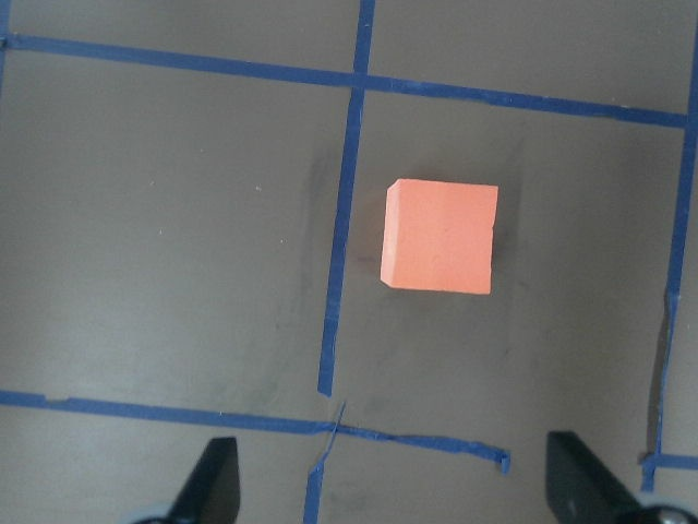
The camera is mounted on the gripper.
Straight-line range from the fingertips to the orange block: 15.8 cm.
